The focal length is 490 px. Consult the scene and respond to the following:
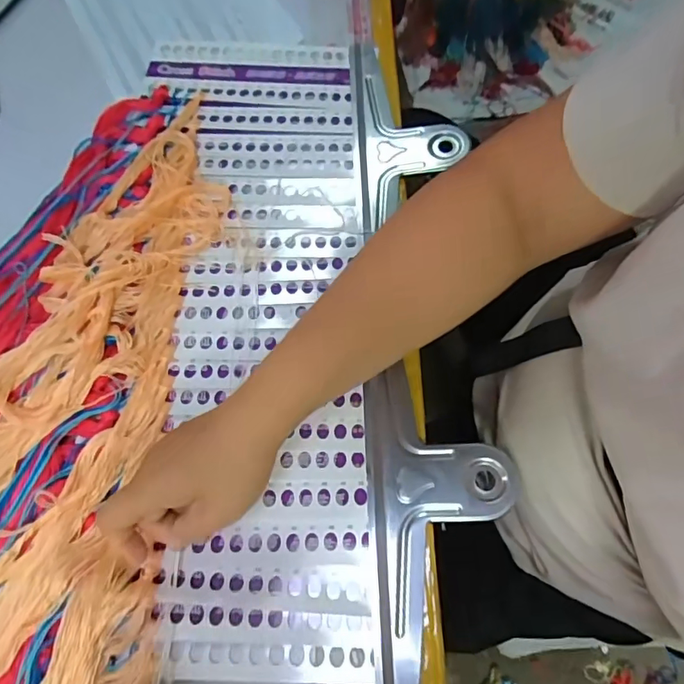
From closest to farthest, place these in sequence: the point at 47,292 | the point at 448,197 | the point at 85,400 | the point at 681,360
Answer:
the point at 681,360 → the point at 448,197 → the point at 85,400 → the point at 47,292

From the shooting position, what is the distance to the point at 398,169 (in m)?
0.456

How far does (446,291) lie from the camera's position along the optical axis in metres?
0.325

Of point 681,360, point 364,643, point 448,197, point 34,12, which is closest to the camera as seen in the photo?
point 681,360

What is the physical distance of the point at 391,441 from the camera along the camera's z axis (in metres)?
0.378

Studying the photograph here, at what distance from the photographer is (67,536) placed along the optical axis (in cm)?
34.3

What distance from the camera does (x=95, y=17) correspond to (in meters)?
0.551

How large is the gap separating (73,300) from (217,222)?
0.136m

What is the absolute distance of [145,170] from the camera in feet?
1.497

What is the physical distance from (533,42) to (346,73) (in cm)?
98.0

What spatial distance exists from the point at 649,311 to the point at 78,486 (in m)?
0.381

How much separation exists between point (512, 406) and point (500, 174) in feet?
0.592

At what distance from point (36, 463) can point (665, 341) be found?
41.6cm

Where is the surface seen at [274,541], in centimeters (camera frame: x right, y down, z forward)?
(-4.8, 14.3, 35.6)

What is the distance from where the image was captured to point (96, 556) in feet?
1.099

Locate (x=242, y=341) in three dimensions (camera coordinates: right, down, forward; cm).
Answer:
(-8.3, 0.0, 41.1)

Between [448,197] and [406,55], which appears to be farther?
[406,55]

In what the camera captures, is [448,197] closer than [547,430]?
Yes

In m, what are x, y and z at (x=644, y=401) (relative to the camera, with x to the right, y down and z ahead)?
(0.153, 0.030, 0.252)

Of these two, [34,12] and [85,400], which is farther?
[34,12]

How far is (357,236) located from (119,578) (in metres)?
0.319

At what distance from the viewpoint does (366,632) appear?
0.338 meters

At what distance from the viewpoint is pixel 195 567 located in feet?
1.144
